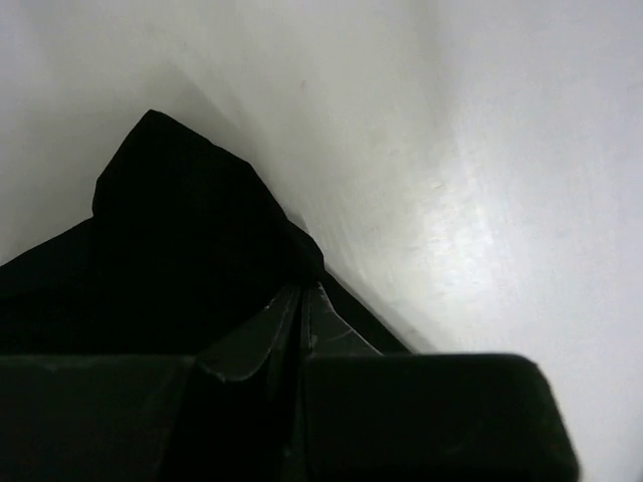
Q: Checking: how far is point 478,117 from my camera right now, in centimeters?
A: about 14.0 centimeters
